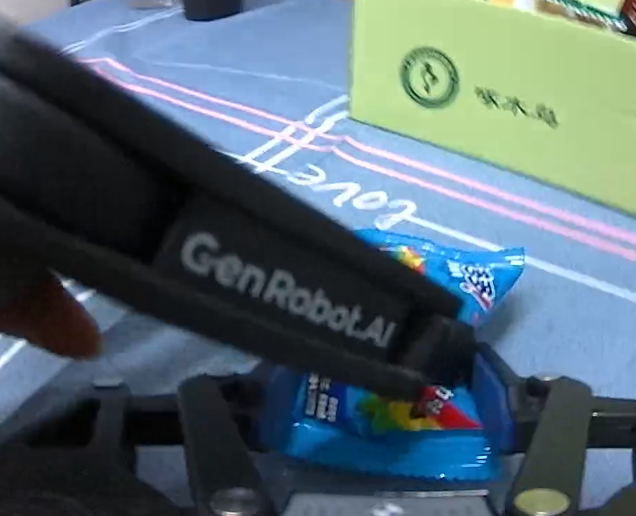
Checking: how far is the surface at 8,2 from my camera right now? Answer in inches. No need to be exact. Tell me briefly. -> The depth is 28 in.
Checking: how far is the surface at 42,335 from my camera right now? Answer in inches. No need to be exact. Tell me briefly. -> The depth is 4 in.
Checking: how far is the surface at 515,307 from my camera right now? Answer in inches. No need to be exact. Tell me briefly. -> The depth is 8 in.
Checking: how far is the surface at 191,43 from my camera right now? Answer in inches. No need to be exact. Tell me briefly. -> The depth is 18 in.
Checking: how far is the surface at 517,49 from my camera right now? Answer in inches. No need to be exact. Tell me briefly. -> The depth is 9 in.
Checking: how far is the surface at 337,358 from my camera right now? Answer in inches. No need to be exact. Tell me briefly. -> The depth is 3 in.
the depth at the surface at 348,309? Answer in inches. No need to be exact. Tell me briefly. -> It's about 3 in away.
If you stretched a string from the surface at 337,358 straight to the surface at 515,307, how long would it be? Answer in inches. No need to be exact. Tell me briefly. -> Straight line: 6 in.
